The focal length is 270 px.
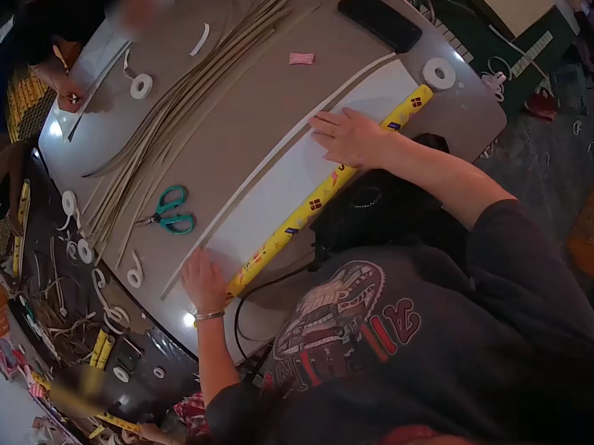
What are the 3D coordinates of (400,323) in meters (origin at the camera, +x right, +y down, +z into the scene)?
(0.084, 0.085, 0.196)

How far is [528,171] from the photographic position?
3.363ft

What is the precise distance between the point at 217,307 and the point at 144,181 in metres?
0.314

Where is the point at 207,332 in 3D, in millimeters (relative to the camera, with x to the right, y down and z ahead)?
(-172, 206, 448)

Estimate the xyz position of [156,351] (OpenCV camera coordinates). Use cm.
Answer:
(-42.3, 37.6, 63.3)

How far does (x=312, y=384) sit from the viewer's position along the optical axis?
0.216m

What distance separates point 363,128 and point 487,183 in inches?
7.71

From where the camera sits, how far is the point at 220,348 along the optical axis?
43.6cm

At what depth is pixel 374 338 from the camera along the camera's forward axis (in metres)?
0.207

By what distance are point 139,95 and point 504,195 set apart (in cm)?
68.1

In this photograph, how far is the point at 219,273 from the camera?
519mm

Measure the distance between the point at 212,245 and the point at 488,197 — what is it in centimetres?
49.2

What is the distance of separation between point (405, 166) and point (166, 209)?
1.526 ft

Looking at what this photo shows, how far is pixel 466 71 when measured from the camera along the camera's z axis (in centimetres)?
39.2

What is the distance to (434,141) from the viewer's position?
421 millimetres

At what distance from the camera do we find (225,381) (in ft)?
1.254

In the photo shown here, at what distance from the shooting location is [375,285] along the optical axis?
25.8 centimetres

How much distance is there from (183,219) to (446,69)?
0.609 meters
